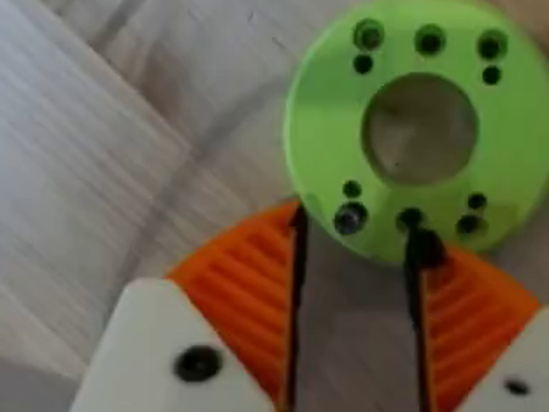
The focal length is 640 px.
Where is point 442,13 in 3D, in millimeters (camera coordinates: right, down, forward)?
(52, -60, 193)

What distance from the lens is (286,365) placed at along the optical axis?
15.2 centimetres

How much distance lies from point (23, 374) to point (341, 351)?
0.407 ft

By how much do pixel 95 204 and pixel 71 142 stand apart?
24mm

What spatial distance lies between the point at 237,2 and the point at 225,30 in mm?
10

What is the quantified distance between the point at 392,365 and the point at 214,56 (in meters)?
0.127

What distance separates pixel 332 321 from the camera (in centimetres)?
23.2

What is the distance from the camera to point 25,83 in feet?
0.795

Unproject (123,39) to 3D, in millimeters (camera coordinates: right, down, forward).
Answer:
(-52, -58, 232)

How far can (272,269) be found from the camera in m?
0.176

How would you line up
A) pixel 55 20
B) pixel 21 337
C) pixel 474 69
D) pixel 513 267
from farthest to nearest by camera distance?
1. pixel 21 337
2. pixel 55 20
3. pixel 513 267
4. pixel 474 69

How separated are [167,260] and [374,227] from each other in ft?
0.263

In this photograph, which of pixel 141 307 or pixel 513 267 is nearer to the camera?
pixel 141 307

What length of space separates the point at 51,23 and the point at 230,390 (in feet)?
0.519

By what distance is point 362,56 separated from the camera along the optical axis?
198 mm

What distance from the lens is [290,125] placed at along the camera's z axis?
206 millimetres

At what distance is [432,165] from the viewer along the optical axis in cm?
21.3

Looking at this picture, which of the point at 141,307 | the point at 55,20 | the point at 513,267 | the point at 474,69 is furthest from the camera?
the point at 55,20

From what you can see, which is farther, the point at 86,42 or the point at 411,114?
the point at 86,42

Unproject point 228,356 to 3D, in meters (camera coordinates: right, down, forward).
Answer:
(-0.010, 0.034, 0.149)

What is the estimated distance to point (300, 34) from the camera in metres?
0.219

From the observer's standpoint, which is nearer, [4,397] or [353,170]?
[353,170]

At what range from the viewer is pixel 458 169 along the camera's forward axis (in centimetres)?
21.1
